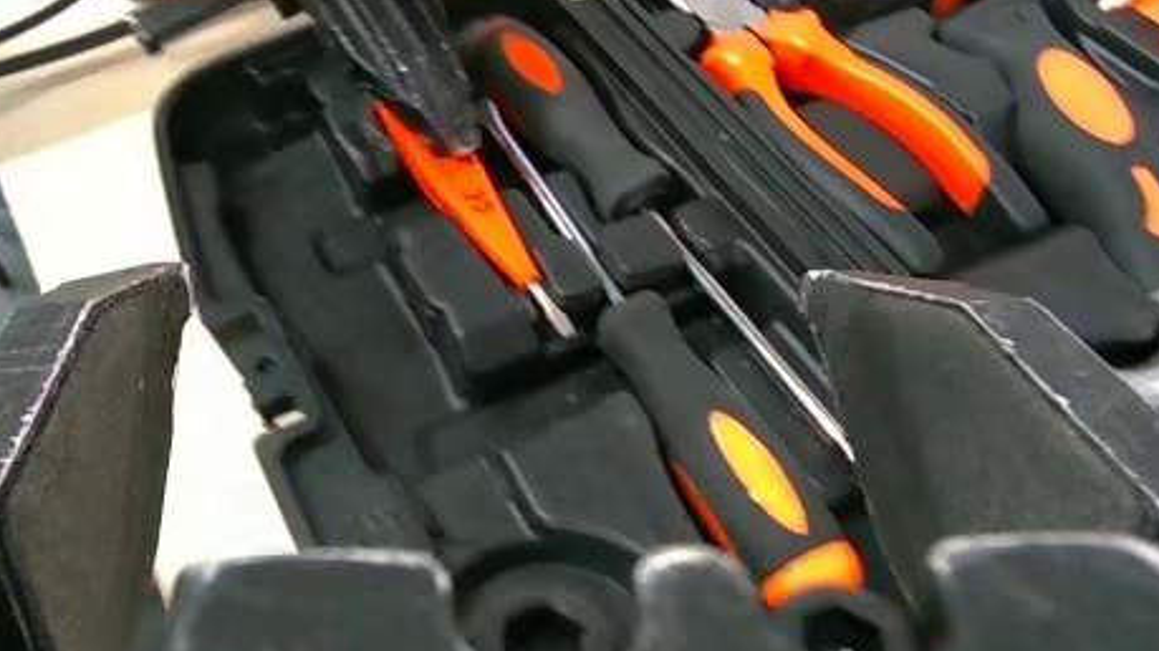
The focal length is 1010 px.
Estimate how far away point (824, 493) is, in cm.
22.5
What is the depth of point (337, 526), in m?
0.218
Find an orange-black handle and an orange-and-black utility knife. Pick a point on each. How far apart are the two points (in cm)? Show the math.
Orange-black handle: pixel (743, 488), depth: about 21.6 cm
Orange-and-black utility knife: pixel (761, 56), depth: about 30.0 cm
Gap across the image: about 11.4 cm
Depth gap = 30.0 - 21.6 = 8.4 cm
Total distance = sqrt(gap across the image^2 + depth gap^2) = sqrt(11.4^2 + 8.4^2) = 14.2 cm
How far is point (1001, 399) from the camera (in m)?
0.070
